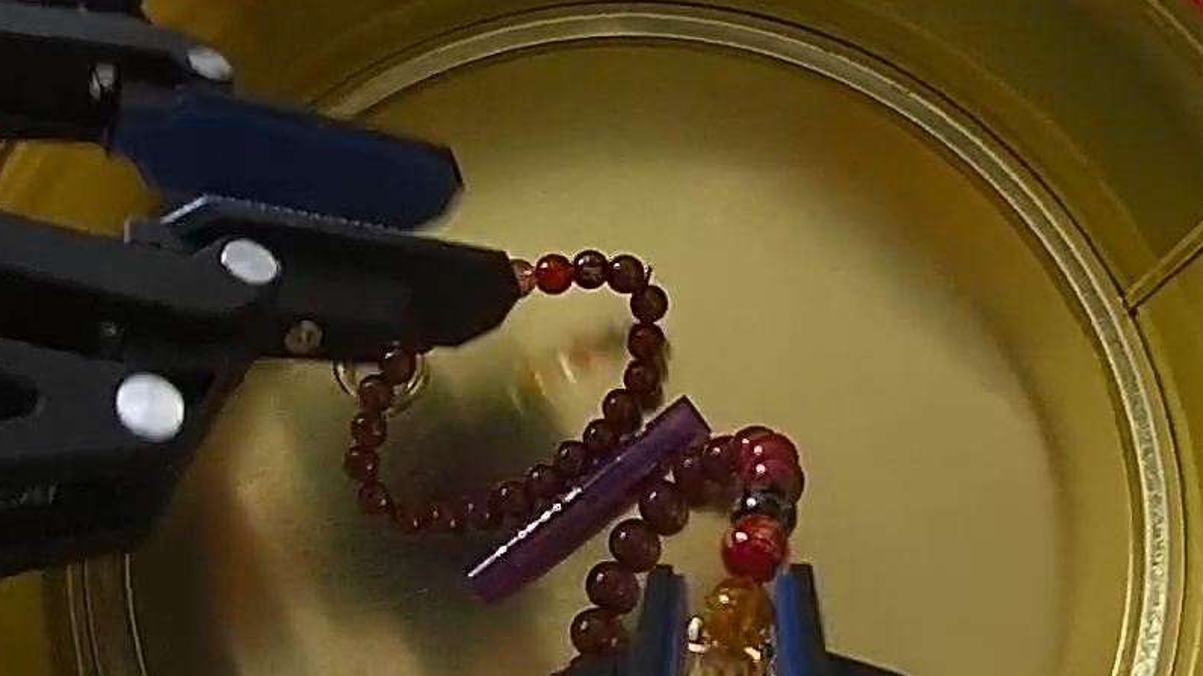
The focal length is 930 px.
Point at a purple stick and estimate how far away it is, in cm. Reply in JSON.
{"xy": [640, 463], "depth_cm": 18.7}
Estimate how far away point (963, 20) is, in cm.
19.8
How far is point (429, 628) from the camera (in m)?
0.183
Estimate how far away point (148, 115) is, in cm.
11.1
